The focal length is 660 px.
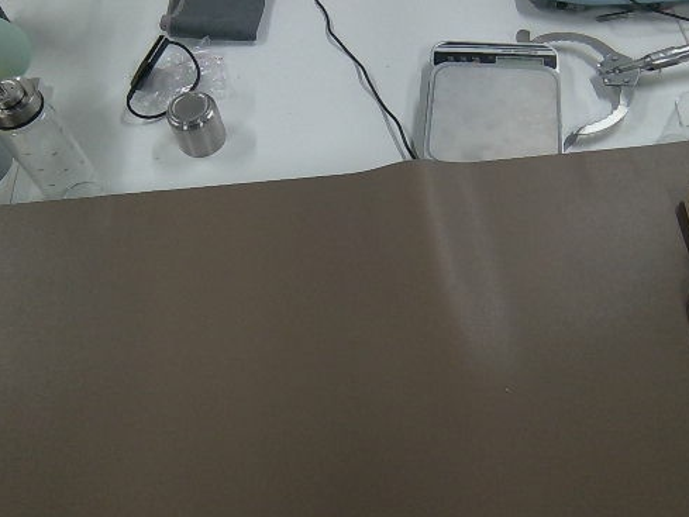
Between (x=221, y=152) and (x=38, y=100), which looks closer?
(x=38, y=100)

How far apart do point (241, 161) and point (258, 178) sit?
3.2 cm

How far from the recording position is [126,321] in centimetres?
54.0

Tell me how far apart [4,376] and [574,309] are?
0.457 metres

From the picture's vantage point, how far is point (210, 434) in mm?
489

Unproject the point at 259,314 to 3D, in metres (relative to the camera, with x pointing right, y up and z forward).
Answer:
(-0.069, -0.046, 0.535)

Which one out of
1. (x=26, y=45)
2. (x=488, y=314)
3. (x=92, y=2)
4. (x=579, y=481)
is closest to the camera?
(x=579, y=481)

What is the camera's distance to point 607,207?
1.838 feet

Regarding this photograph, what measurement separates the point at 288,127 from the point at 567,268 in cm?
37.4

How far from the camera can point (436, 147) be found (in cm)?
68.9

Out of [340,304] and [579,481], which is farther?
[340,304]

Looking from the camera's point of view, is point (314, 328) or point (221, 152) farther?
point (221, 152)

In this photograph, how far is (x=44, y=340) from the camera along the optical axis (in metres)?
0.537

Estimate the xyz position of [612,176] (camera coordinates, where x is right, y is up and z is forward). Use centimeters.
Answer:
(23.4, 7.1, 57.5)

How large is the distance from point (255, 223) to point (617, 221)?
309 mm

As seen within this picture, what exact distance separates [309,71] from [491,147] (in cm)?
25.9

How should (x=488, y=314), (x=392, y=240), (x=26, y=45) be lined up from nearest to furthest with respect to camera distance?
1. (x=488, y=314)
2. (x=392, y=240)
3. (x=26, y=45)

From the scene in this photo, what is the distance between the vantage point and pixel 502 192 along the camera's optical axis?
1.887ft

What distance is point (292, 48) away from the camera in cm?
83.0

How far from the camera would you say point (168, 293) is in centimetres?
55.0

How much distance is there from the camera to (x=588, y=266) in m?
0.535

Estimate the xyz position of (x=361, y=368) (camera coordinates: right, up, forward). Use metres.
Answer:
(0.013, -0.085, 0.506)

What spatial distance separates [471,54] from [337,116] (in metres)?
0.171
